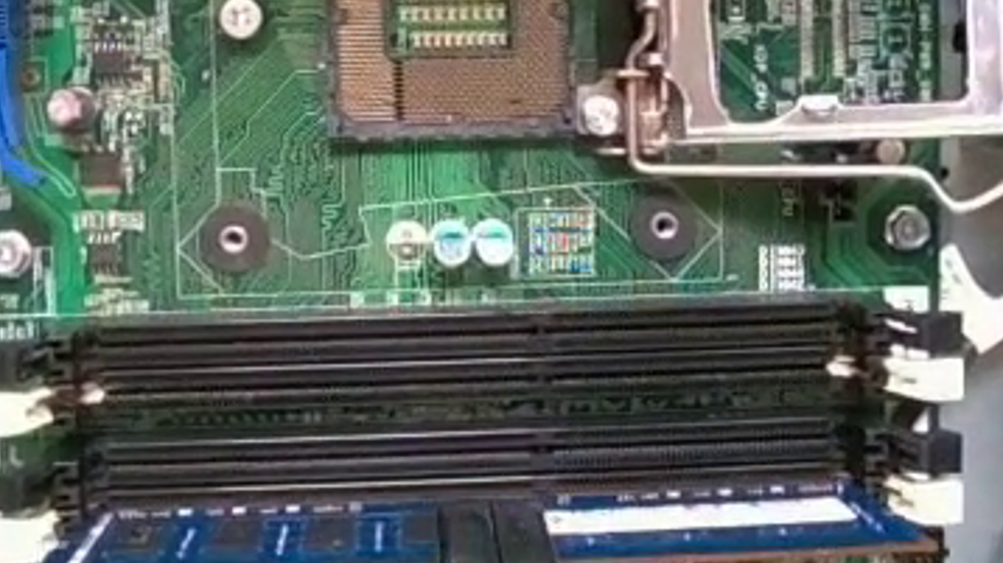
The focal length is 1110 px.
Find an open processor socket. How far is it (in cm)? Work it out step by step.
Position in the image: (441, 15)
Edge pixels: (333, 22), (565, 17)
Apparent span = √((565 - 333)² + (22 - 17)²) = 232 px
True span ≈ 4.0 cm
Distance from the camera = focal length · true span / apparent span = 1110 · 4.0 / 232 = 19.1 cm
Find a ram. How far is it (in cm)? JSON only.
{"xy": [275, 539], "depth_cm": 18.0}
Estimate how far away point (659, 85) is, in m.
0.189
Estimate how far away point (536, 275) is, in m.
0.194
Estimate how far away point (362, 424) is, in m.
0.190
